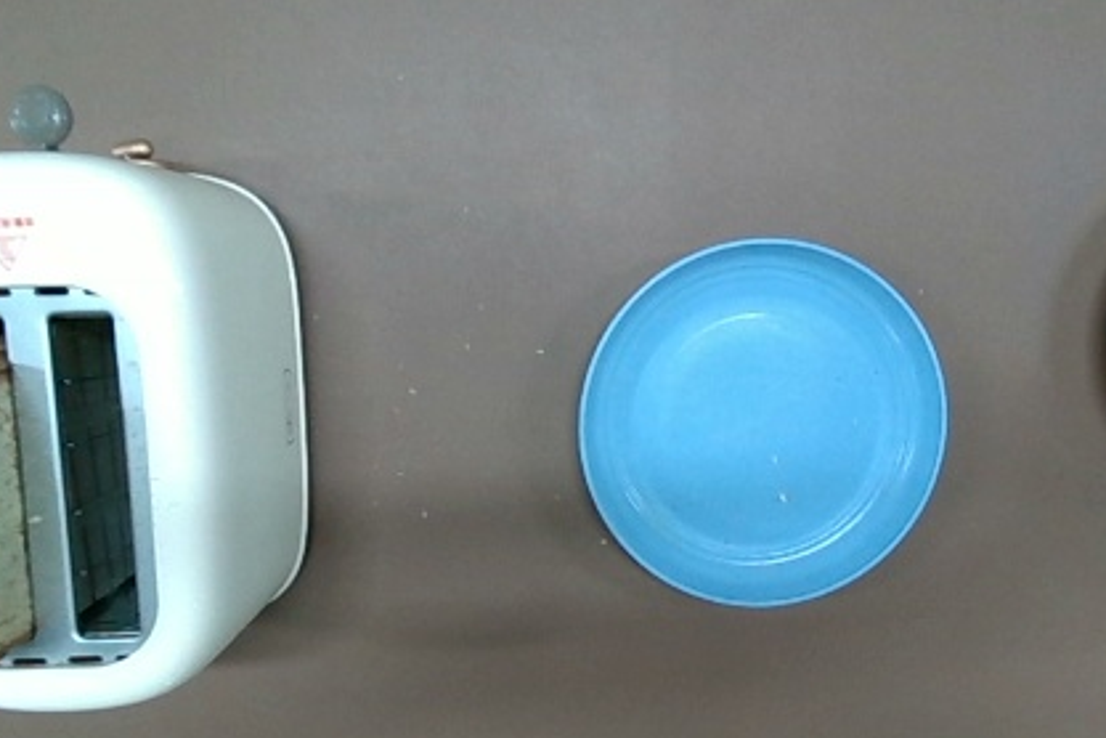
Prompt: Where, left or right, would the toaster be in a left-right mirrored copy of the picture?
A) right
B) left
Response: A)

Prompt: With pixel columns counted from the left edge, is the centre column minus the toaster's column positive or negative?
A) negative
B) positive
Response: B)

